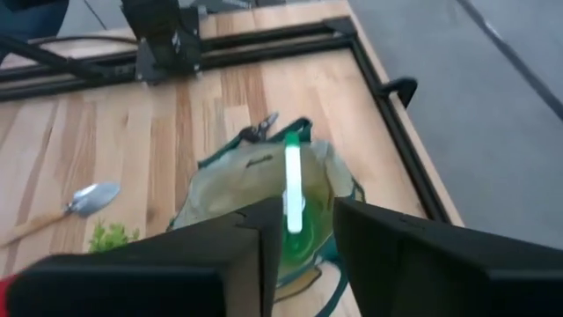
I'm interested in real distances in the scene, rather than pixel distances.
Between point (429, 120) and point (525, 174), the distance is 0.5 m.
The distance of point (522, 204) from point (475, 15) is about 1.5 m.
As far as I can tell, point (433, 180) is 0.4 m from the camera.
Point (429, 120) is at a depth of 1.6 m.
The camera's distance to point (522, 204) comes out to 1.3 m.
